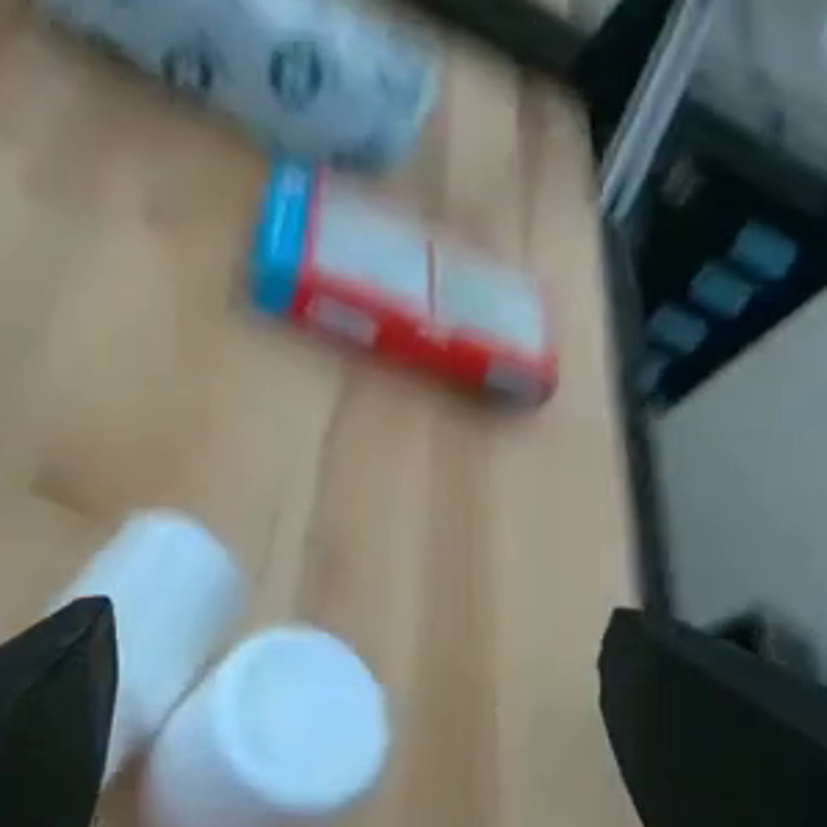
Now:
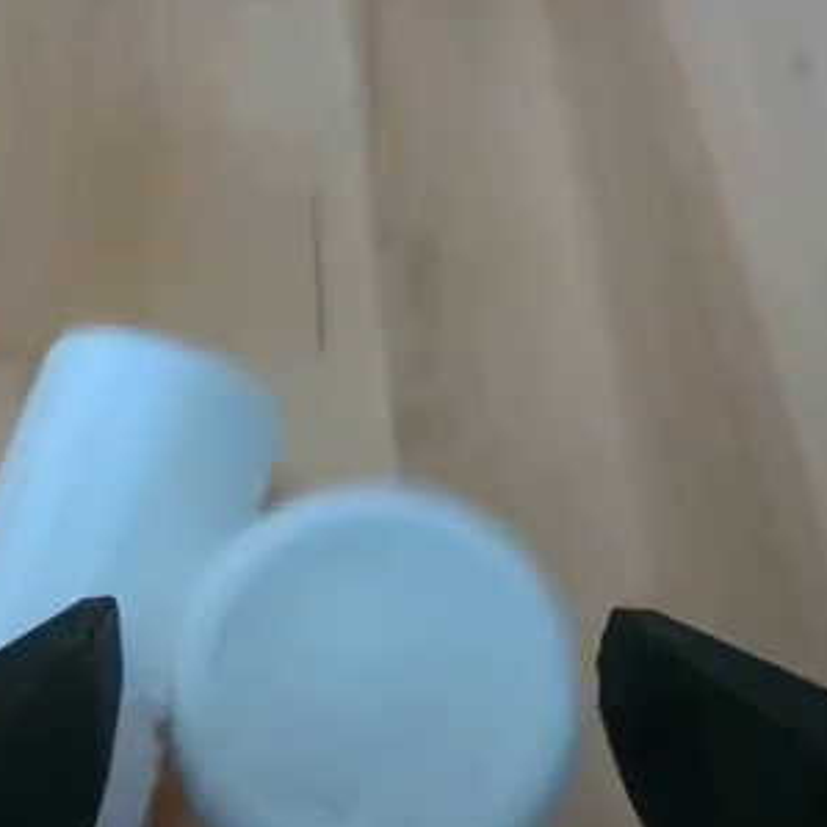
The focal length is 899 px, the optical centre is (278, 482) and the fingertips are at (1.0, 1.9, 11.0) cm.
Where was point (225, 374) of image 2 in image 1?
[238, 566]
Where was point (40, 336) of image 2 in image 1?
[110, 502]
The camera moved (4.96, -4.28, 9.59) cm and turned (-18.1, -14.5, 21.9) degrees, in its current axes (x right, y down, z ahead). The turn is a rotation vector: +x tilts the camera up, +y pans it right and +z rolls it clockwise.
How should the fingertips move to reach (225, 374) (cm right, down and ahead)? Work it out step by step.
Same point in image 1: (238, 566)
Lens distortion: small
Corrected for the turn = (238, 566) rotated by (18.1, 14.5, -21.9) degrees = (446, 247)
Parallax in x = 446 - 225 = 221 px
Pixels from centre = 446 - 278 = 168 px
Depth = (focal length × move right - pixels from centre × move ahead) / parallax = (899 × 4.96 - 168 × 9.59) / 221 = (4459.04 - 1611.12) / 221 = 2847.92 / 221 = 12.9 cm
Right of the camera = (x - centre x) × depth / focal length = (225 - 278) × 12.9 / 899 = -0.8 cm
Down from the camera = (y - centre y) × depth / focal length = (374 - 482) × 12.9 / 899 = -1.5 cm
Offset = (right, down, depth) - fingertips = (-0.8, -1.5, 12.9) - (1.0, 1.9, 11.0) = (-1.8, -3.4, 1.9) cm
Between the fingers? no
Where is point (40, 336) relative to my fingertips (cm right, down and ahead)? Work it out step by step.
Same point in image 1: (110, 502)
Lens distortion: small
Corrected for the turn = (110, 502) rotated by (18.1, 14.5, -21.9) degrees = (299, 238)
Parallax in x = 299 - 40 = 259 px
Pixels from centre = 299 - 278 = 21 px
Depth = (focal length × move right - pixels from centre × move ahead) / parallax = (899 × 4.96 - 21 × 9.59) / 259 = (4459.04 - 201.39) / 259 = 4257.65 / 259 = 16.4 cm
Right of the camera = (x - centre x) × depth / focal length = (40 - 278) × 16.4 / 899 = -4.3 cm
Down from the camera = (y - centre y) × depth / focal length = (336 - 482) × 16.4 / 899 = -2.7 cm
Offset = (right, down, depth) - fingertips = (-4.3, -2.7, 16.4) - (1.0, 1.9, 11.0) = (-5.3, -4.6, 5.4) cm
Between the fingers? no
